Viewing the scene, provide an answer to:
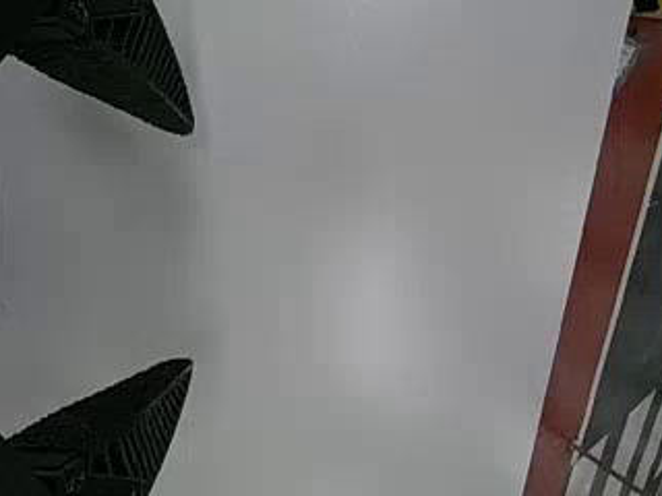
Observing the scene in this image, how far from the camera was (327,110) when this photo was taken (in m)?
0.24

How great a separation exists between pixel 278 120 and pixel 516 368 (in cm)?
37.5

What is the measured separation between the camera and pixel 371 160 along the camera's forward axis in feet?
0.86

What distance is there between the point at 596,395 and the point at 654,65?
2241 millimetres

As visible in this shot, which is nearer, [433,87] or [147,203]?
[147,203]

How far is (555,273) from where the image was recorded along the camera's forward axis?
17.24 inches

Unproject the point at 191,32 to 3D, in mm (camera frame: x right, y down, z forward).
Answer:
(-57, -90, 190)

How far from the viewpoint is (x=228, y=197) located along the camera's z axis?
223mm

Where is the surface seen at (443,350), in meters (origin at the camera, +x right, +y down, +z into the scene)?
(0.095, 0.086, 0.371)

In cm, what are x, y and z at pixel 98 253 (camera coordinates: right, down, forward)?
(-9.9, 0.2, 20.0)

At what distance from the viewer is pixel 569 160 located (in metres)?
0.38

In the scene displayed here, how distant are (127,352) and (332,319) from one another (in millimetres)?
118

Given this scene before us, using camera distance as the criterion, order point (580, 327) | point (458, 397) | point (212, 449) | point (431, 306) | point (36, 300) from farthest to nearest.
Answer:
1. point (580, 327)
2. point (458, 397)
3. point (431, 306)
4. point (212, 449)
5. point (36, 300)

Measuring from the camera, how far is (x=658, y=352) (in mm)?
3623

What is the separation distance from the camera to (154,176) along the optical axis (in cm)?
20.2

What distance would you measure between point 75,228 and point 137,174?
33mm

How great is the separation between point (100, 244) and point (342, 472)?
255 millimetres

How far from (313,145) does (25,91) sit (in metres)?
0.12

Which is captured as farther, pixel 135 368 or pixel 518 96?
pixel 518 96

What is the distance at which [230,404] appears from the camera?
26.7 centimetres

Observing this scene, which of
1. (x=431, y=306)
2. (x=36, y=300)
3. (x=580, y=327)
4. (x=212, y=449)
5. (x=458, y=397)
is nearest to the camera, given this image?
(x=36, y=300)

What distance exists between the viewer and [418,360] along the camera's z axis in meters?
0.35

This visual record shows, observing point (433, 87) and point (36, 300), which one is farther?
point (433, 87)
